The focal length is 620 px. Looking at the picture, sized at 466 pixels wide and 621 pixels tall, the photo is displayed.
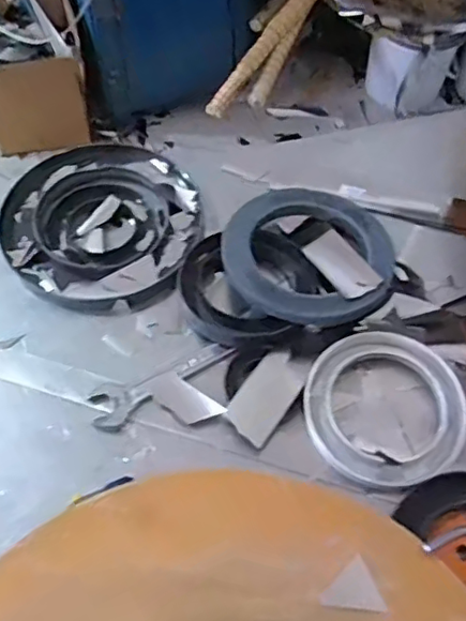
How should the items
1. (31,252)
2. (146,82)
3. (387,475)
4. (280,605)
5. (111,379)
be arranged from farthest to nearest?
(146,82)
(31,252)
(111,379)
(387,475)
(280,605)

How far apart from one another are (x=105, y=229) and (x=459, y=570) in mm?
432

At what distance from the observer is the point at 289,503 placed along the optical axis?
427 millimetres

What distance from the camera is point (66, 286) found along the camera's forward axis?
587 mm

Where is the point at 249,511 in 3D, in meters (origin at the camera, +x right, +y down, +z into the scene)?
(0.011, 0.137, 0.425)

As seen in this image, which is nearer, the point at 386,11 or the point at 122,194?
the point at 122,194

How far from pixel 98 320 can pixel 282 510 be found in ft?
0.816

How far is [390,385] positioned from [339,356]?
0.169ft

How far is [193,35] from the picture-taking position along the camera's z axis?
1532mm

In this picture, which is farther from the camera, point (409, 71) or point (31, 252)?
point (409, 71)

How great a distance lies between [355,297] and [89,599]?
1.009 feet

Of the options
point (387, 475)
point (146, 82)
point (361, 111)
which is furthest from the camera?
point (361, 111)

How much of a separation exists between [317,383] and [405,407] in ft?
0.257

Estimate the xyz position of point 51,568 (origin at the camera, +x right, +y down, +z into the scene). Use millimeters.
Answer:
(-116, 165, 407)

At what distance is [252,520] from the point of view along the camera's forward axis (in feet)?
1.385

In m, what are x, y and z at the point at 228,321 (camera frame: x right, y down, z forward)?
(-0.004, 0.010, 0.553)

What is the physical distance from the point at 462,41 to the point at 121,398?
1.542 metres

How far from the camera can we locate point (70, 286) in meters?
0.587

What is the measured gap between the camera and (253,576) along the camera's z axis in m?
0.407

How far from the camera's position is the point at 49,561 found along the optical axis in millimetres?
409

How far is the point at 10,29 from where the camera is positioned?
1532mm

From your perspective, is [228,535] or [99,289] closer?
[228,535]

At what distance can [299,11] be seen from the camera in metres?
1.595
